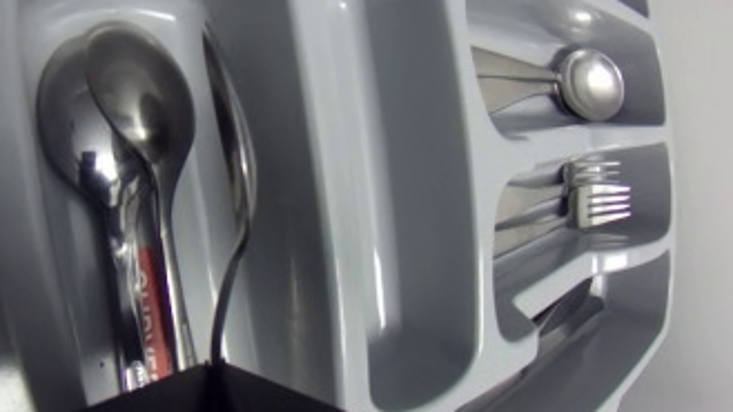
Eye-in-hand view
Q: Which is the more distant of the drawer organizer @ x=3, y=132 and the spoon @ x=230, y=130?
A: I think the spoon.
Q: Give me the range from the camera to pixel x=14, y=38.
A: It's 7.1 centimetres away.
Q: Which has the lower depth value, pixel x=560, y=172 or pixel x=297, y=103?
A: Pixel x=297, y=103 sits closer.
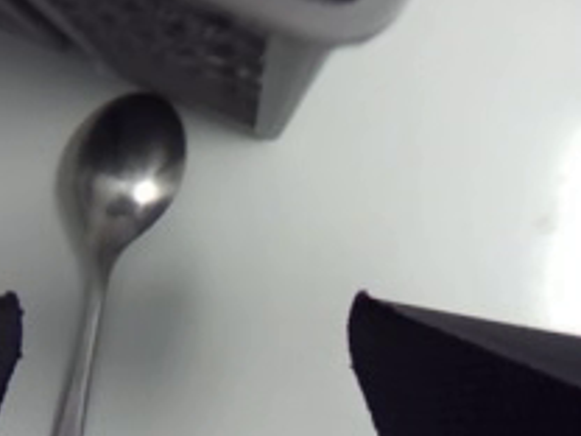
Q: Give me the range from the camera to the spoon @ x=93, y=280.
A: It's 16.1 centimetres away.
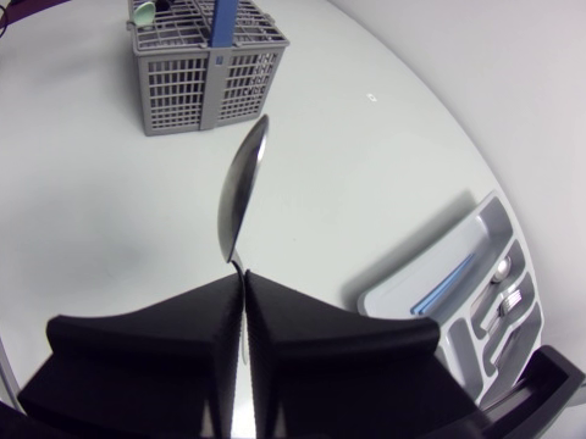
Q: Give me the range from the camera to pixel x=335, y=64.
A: It's 46.2 centimetres away.
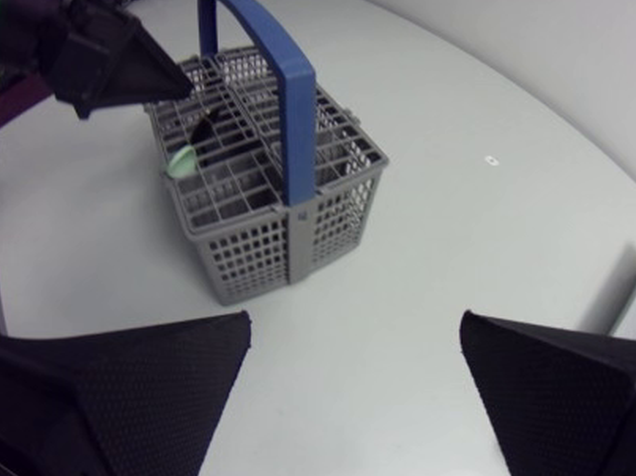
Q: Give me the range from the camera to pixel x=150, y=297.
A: It's 30.6 centimetres away.
